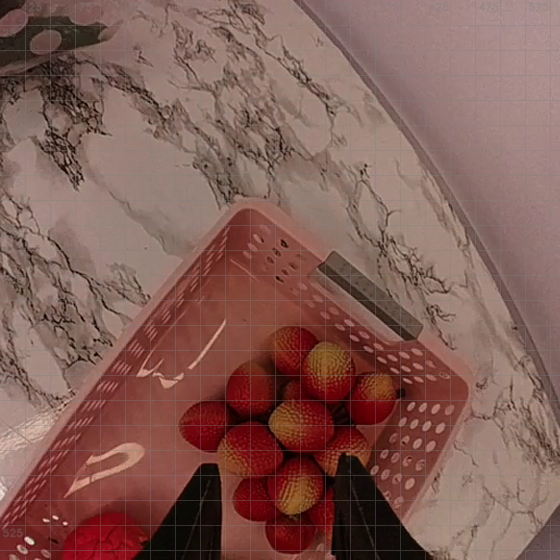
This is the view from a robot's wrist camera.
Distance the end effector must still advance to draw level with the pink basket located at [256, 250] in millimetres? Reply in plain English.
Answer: Looking down the gripper's axis, the fingertips are behind the pink basket located at [256, 250] by 199 mm.
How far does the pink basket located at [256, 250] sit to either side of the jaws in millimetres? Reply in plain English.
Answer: The left/right displacement of the pink basket located at [256, 250] relative to the tool tip is 8 mm to the left.
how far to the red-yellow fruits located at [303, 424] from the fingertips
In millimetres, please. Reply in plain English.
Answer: Right now, the red-yellow fruits located at [303, 424] are 138 mm from the gripper tips.
